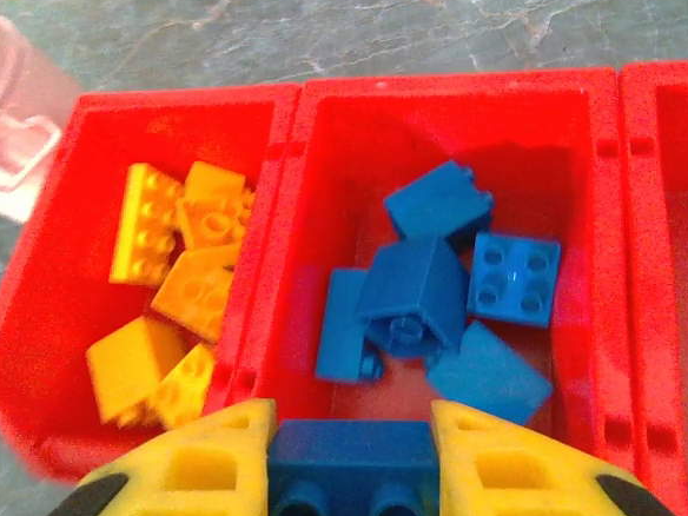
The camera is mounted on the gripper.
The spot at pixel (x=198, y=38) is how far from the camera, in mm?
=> Around 343 millimetres.
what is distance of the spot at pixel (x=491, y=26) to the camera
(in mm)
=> That's 274 millimetres.
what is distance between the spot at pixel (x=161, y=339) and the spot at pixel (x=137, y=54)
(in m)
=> Best guess: 0.242 metres.
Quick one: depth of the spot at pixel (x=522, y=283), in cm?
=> Estimated at 17.6 centimetres.
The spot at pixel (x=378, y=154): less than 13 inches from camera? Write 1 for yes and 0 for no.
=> 1
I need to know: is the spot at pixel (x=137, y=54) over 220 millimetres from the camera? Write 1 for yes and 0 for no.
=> 1
